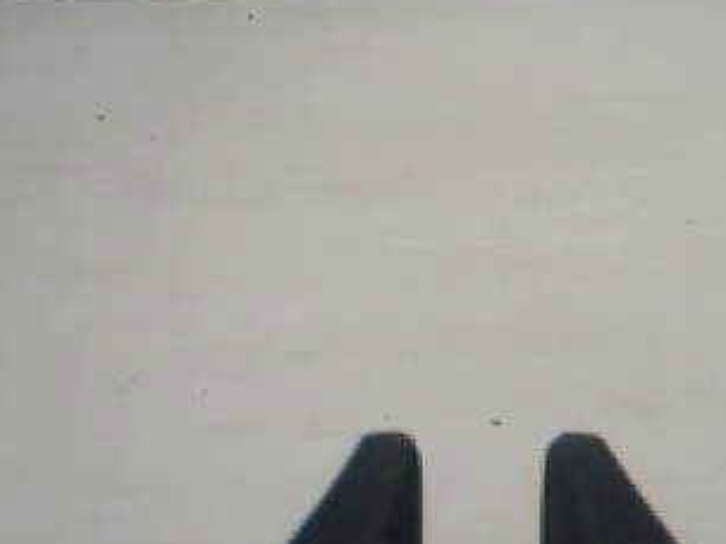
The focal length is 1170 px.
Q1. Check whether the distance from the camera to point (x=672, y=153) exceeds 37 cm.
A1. Yes

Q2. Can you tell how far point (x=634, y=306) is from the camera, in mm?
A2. 391

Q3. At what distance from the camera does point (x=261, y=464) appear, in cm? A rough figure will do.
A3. 35

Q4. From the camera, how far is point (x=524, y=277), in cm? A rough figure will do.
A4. 41

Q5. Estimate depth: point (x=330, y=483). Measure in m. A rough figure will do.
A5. 0.34

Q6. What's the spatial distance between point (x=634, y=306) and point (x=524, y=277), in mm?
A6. 41

